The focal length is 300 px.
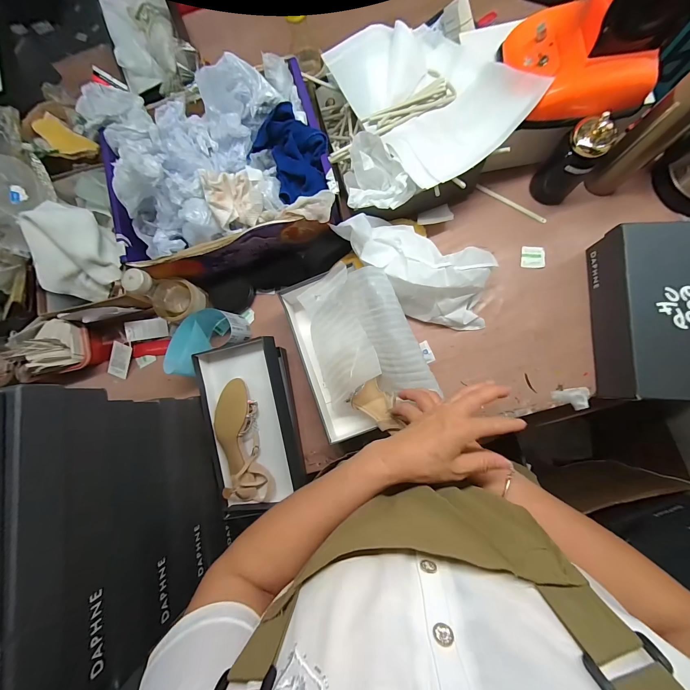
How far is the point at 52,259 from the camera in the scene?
538 mm

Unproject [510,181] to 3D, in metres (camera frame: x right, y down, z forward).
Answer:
(0.354, -0.351, 0.644)

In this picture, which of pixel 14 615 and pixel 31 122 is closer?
pixel 14 615

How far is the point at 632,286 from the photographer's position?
493mm

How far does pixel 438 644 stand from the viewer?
175mm

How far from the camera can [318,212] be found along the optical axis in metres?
0.52

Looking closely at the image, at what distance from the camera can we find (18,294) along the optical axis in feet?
2.00

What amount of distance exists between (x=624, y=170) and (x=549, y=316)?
11.35 inches

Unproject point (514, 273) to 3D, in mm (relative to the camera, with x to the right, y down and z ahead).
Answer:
(346, -145, 614)

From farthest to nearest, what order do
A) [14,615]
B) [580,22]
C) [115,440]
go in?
1. [580,22]
2. [115,440]
3. [14,615]

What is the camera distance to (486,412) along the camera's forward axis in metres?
0.58

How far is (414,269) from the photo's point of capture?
20.45 inches

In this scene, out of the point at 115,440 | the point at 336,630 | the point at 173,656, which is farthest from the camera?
the point at 115,440

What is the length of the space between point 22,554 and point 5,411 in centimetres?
12.1

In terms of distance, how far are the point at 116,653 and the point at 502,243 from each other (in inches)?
32.88

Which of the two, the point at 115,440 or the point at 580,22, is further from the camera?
the point at 580,22

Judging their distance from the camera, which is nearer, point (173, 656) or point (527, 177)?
point (173, 656)

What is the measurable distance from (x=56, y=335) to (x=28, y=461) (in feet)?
1.51

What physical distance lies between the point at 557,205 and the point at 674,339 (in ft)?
1.05

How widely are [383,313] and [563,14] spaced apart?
0.54 m

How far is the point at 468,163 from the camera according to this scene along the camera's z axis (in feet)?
1.63

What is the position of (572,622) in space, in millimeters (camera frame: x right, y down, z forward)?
(135, 164, 178)

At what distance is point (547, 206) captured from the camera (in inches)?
24.44
